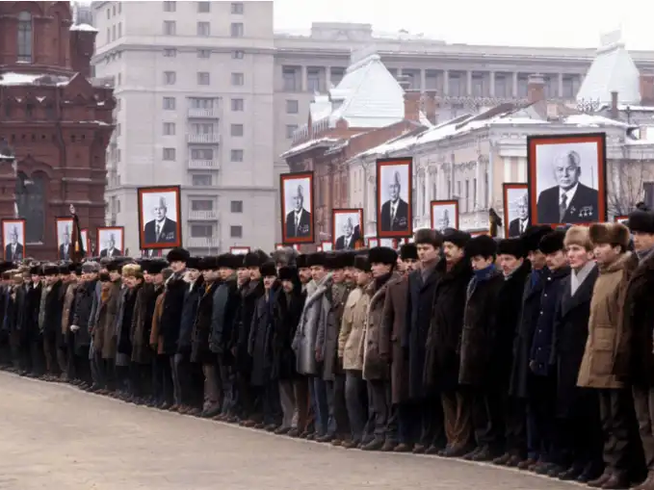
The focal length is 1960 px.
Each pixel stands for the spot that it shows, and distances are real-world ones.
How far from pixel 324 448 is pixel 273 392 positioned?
2.84m

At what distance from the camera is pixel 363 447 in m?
17.4

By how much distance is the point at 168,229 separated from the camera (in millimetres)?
28936

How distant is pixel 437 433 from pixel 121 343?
28.5ft

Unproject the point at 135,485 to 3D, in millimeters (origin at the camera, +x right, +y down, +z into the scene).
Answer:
(-1413, 1775, 14412)

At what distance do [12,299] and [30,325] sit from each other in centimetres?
137

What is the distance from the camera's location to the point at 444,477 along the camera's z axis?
47.9 feet

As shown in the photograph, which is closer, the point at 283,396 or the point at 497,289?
the point at 497,289

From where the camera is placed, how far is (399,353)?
1708cm

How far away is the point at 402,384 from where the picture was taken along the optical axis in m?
17.0

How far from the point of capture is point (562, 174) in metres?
18.0

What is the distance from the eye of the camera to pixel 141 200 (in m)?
29.2

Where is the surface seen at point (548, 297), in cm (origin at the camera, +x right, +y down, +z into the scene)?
(167, 40, 1473)

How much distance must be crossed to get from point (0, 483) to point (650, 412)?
16.0 ft

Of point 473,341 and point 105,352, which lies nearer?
point 473,341

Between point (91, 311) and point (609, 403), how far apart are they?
1493 centimetres

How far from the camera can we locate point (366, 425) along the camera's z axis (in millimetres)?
17847

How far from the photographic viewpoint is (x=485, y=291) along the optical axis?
1584 centimetres

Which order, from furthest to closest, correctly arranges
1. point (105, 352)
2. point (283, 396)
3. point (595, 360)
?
point (105, 352) → point (283, 396) → point (595, 360)

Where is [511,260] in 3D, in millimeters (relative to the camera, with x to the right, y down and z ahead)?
(1479, 123, 15660)

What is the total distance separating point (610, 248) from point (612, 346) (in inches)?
27.1

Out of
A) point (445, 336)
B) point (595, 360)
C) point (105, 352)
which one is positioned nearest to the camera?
point (595, 360)

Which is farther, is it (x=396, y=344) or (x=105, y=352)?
(x=105, y=352)
